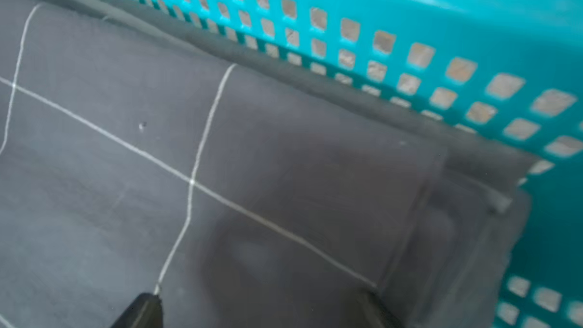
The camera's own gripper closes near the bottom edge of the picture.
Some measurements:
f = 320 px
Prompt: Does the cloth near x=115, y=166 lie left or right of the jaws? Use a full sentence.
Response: Relative to my fingers, the cloth near x=115, y=166 is on my left.

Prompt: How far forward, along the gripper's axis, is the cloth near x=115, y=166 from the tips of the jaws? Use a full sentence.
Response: The gripper's remaining advance to be level with the cloth near x=115, y=166 is 0.040 metres.

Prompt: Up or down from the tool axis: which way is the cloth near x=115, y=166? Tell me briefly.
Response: The gripper should go up.

